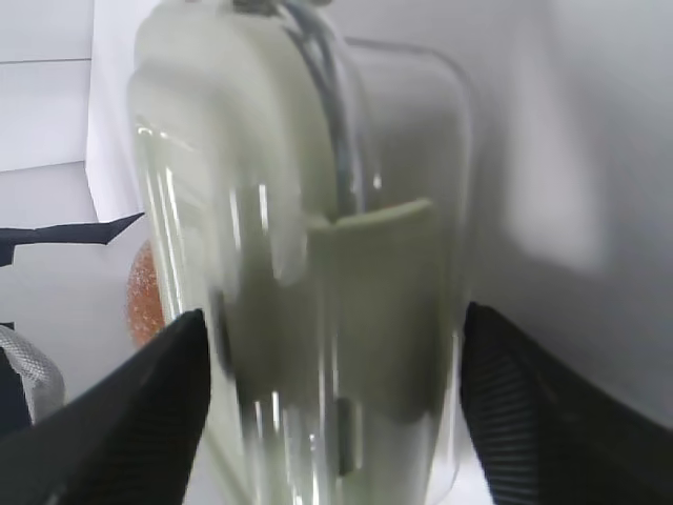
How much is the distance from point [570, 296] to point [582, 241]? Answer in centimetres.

1.3 centimetres

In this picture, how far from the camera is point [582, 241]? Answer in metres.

0.106 metres

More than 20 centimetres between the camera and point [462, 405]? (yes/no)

No

